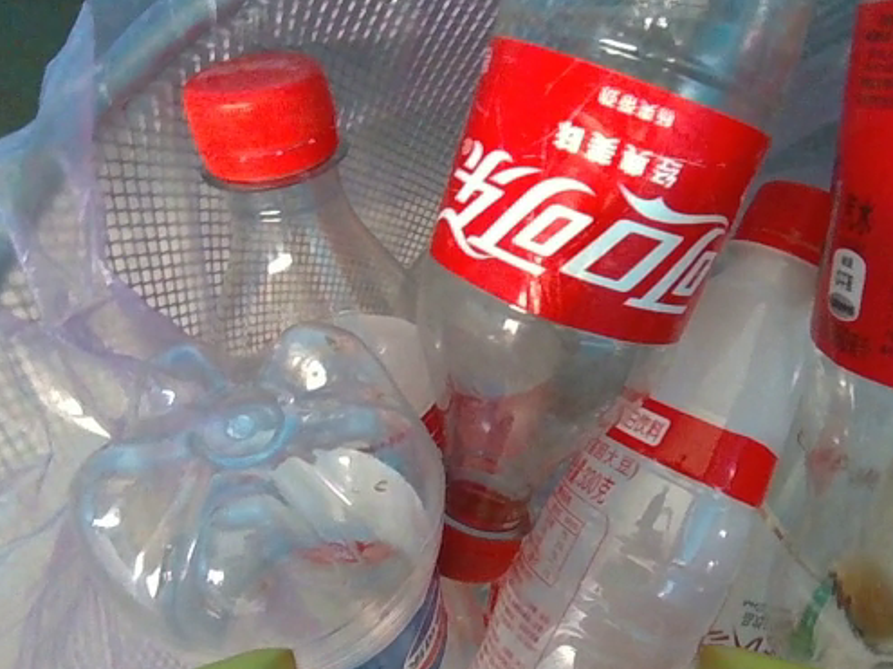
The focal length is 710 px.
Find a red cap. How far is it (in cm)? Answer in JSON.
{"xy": [260, 109], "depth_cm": 14.0}
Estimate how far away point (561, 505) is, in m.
0.166
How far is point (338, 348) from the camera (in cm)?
14.2
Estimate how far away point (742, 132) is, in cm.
13.2
